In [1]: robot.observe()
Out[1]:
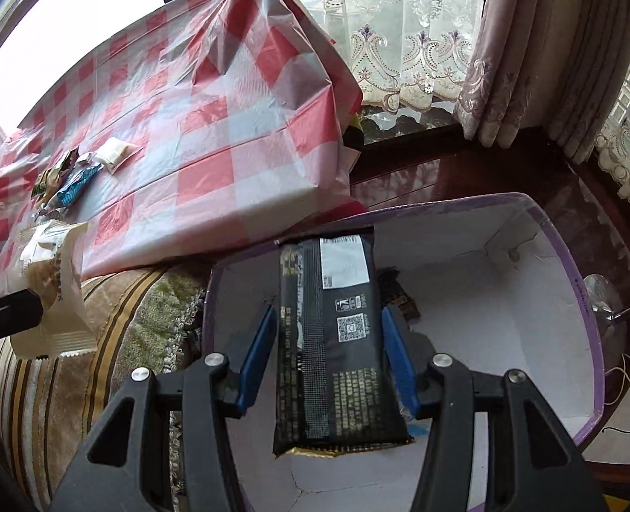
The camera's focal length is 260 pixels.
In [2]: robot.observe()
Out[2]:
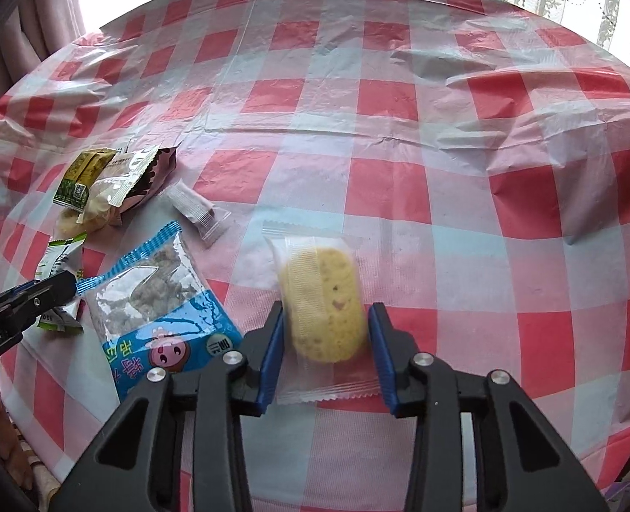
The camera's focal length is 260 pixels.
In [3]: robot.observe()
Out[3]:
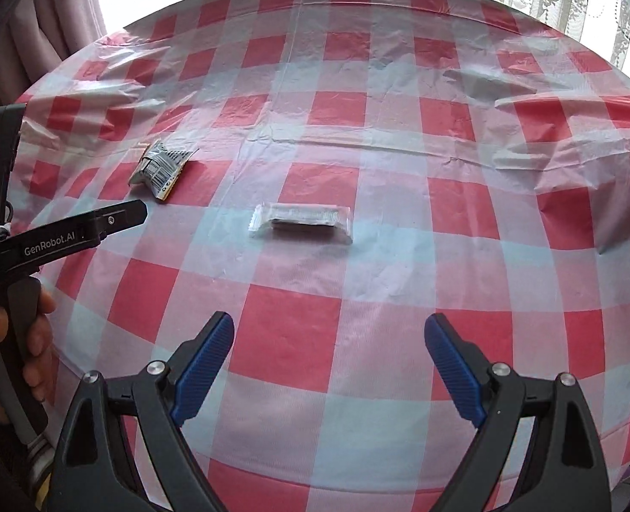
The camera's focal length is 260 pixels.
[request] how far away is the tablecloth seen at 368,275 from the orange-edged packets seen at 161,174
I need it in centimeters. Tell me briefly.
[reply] About 19.9 cm.
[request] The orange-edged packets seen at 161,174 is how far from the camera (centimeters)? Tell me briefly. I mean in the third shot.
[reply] Maybe 20.3 cm.
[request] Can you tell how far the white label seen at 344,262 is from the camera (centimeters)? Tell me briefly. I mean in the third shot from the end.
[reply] I'd estimate 12.3 cm.
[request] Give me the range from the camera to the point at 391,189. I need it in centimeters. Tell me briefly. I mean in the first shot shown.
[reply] 97.2 cm from the camera.
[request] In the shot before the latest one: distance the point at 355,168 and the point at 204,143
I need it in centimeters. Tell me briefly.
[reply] Roughly 13.6 cm in a straight line.
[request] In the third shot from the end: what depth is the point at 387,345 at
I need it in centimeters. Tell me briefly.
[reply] Close to 10.1 cm.
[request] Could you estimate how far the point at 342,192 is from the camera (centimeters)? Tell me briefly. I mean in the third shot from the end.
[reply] The depth is 19.9 cm.
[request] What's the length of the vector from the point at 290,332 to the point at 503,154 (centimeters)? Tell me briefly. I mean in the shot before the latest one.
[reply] Best guess: 20.3 cm.
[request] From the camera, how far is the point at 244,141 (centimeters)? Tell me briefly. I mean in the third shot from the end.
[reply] 22.4 cm.
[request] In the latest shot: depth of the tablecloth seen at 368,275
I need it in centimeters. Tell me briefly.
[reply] Somewhere near 15.7 cm.
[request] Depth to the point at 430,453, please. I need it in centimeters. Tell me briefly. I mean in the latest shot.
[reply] Its depth is about 10.2 cm.
